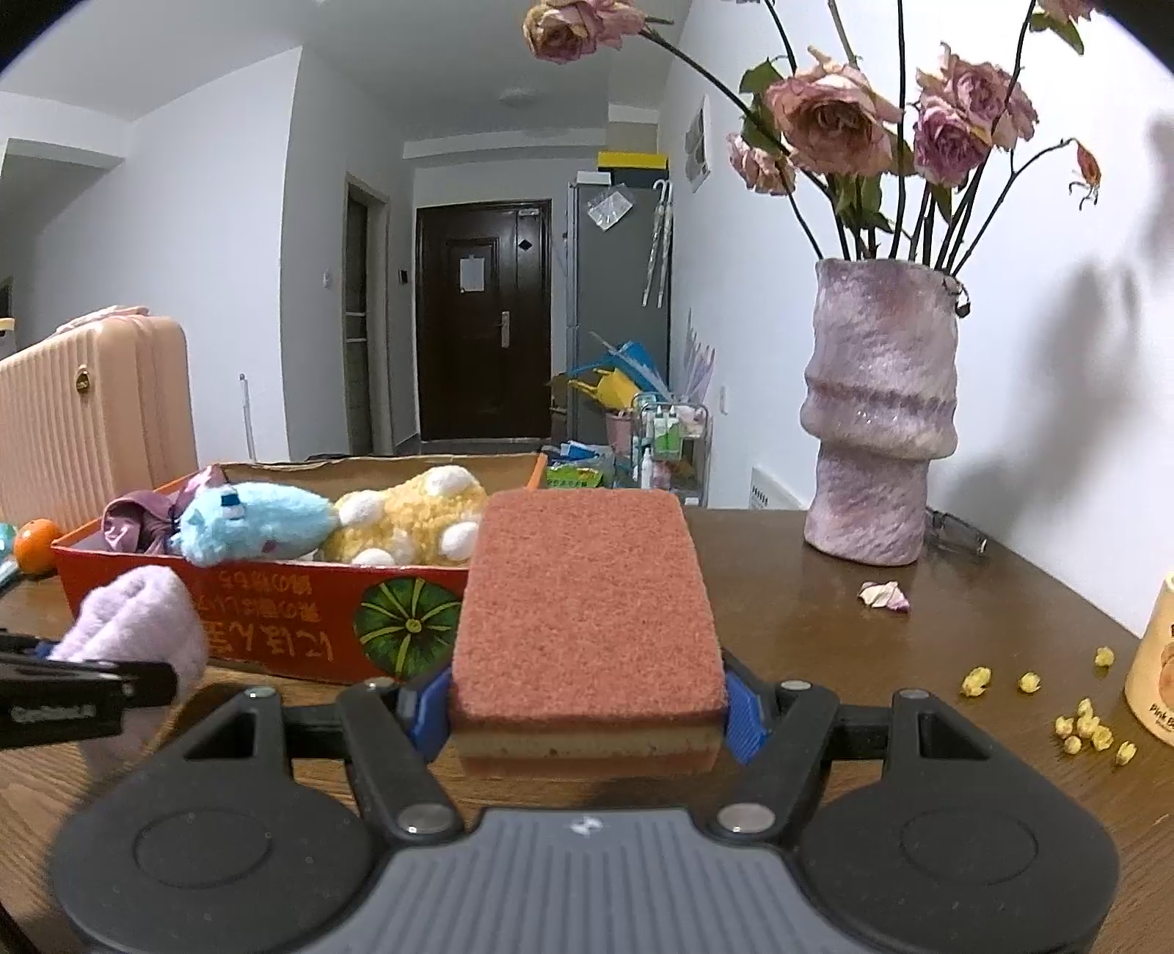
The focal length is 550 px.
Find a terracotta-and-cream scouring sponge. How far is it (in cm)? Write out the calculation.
Pixel: (588, 657)
Endpoints: (458, 635), (714, 630)
Span in pixels = sqrt((714 - 458)^2 + (635 - 630)^2) = 256 px
Real span ≈ 6.2 cm
Depth = focal length * real span / span in pixels = 550 * 6.2 / 256 = 13.3 cm
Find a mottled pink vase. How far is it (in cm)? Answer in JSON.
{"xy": [882, 379], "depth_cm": 34.5}
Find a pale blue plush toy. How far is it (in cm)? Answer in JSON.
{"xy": [238, 521], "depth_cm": 21.4}
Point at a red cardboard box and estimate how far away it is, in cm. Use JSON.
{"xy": [303, 621], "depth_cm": 23.8}
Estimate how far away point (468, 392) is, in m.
4.659
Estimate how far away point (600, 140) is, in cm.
363.0
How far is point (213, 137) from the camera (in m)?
1.855
